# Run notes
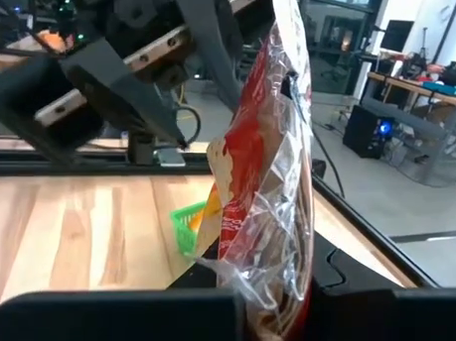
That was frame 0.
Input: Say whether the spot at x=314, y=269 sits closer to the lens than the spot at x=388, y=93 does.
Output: Yes
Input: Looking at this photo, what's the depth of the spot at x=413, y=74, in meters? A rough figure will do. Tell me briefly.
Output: Roughly 3.5 meters.
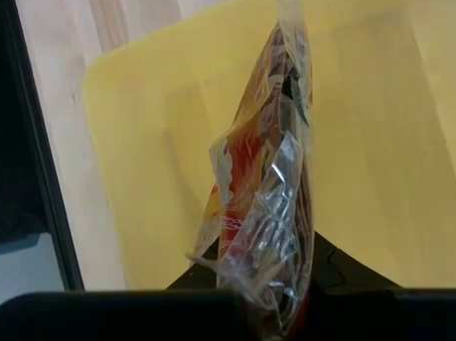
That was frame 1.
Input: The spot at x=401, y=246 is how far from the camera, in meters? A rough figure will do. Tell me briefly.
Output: About 0.2 meters.
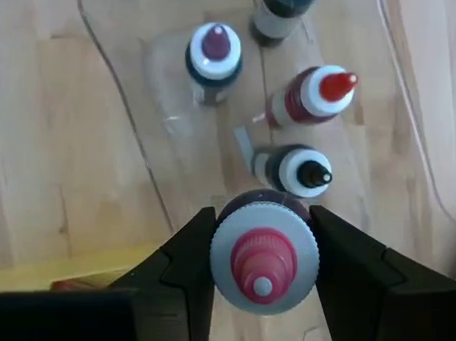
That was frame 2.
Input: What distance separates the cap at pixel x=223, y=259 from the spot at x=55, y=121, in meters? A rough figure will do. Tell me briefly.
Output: 0.2 meters
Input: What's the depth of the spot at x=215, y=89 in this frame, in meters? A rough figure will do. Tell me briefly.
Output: Around 0.2 meters.
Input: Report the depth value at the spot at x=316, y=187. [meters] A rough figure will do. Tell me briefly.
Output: 0.2 meters, roughly.
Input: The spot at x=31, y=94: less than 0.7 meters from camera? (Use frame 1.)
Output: Yes
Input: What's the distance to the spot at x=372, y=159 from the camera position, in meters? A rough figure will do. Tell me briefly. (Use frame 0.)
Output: Looks like 3.5 meters.
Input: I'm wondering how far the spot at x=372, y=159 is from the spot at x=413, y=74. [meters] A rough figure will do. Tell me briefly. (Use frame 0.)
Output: About 1.1 meters.
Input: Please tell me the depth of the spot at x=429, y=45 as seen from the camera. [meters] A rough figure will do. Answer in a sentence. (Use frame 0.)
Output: Its depth is about 3.7 meters.
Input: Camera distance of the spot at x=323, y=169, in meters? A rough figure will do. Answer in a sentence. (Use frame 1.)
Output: The spot at x=323, y=169 sits about 0.2 meters away.
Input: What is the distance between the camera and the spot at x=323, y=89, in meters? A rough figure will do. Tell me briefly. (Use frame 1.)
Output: Approximately 0.2 meters.
